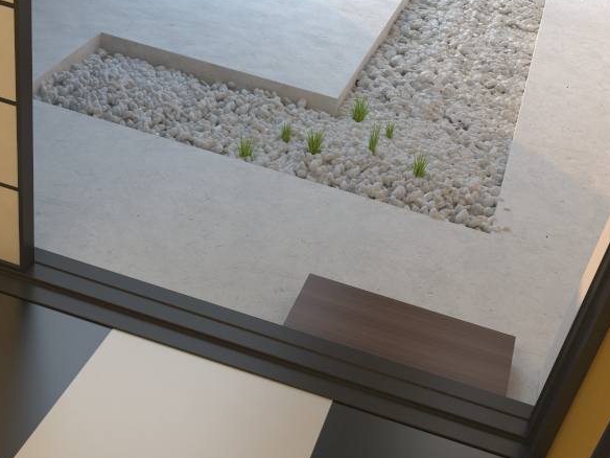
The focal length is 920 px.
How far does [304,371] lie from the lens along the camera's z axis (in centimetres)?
259

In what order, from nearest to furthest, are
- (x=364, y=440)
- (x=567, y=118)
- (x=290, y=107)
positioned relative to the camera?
(x=364, y=440)
(x=290, y=107)
(x=567, y=118)

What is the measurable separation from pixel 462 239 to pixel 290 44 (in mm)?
1703

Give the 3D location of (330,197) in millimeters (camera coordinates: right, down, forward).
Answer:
(101, -124, 3735)

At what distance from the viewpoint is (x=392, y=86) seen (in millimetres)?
4795

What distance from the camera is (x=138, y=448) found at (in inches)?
88.4

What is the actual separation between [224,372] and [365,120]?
6.97 ft

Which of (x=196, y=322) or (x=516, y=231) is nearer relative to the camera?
(x=196, y=322)

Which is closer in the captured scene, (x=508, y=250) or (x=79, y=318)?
(x=79, y=318)

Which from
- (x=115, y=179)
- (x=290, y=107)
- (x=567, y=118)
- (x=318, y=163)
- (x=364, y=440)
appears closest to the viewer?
(x=364, y=440)

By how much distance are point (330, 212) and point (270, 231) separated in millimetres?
307

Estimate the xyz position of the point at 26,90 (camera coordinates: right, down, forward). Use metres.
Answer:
(-0.73, -0.36, 2.46)

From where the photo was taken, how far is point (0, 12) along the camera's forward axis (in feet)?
7.71

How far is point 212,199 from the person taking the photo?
11.7ft

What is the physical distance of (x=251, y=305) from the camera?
3039mm

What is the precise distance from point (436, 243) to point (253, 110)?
1169 mm

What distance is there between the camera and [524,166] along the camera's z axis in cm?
427

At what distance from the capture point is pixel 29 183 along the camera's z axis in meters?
2.61

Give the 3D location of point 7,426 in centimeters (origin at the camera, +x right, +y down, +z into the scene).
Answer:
(-74, 49, 223)

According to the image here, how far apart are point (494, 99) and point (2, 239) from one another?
2978mm

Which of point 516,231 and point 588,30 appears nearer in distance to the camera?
point 516,231

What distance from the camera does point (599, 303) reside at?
2.21 metres

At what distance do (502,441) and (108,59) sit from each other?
2.84 meters
